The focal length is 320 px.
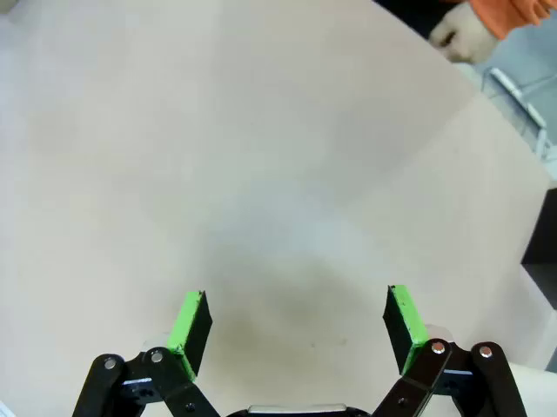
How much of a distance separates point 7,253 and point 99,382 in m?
0.242

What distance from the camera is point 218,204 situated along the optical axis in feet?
0.811

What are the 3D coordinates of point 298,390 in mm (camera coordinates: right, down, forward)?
(17, 148, 240)

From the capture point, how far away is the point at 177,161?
24.6cm

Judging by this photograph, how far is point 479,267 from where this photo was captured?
27.0 cm

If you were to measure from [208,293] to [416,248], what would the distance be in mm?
182

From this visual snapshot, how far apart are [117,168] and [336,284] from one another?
0.675 ft

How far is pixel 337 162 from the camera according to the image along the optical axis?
0.859 ft

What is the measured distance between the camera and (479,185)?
0.914 feet

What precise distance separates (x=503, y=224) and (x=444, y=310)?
4.62 inches

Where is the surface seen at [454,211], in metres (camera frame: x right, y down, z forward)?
(0.169, -0.004, 0.272)

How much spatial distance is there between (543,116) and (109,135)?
2097 millimetres

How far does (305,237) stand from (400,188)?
9.7 centimetres

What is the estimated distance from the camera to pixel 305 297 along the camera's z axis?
0.248m

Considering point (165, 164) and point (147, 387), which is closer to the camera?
point (147, 387)

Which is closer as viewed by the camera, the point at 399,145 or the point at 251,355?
the point at 251,355

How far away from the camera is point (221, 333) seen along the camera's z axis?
0.238m

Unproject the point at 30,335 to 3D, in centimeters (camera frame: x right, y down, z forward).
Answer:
(-23.0, 11.2, 21.4)

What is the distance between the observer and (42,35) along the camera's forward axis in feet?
0.785

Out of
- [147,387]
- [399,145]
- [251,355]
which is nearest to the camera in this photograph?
[147,387]

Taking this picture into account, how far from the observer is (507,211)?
281 mm

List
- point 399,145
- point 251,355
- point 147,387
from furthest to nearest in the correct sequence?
point 399,145 > point 251,355 > point 147,387

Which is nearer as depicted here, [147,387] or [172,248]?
[147,387]
